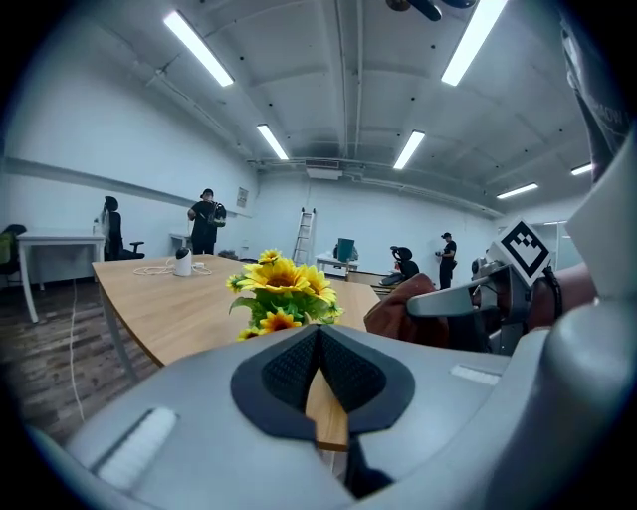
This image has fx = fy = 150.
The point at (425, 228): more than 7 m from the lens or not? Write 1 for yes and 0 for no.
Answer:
0
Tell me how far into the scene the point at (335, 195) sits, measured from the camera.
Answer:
roughly 4.06 m
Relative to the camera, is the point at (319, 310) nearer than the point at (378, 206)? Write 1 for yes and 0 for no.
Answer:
1
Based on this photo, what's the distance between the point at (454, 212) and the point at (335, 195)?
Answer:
roughly 3.62 m
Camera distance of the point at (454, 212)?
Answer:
roughly 3.49 m
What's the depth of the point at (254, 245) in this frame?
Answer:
roughly 4.45 m
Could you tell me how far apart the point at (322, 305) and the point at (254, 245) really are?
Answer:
roughly 4.69 m
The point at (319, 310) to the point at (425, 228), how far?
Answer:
roughly 4.62 m
